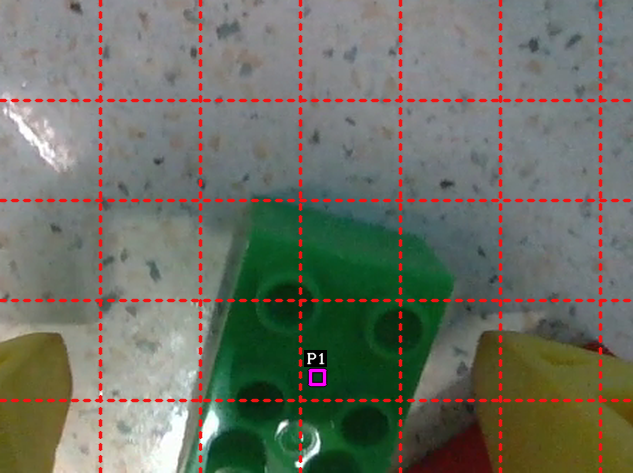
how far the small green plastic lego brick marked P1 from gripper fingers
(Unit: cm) Approximately 1 centimetre.
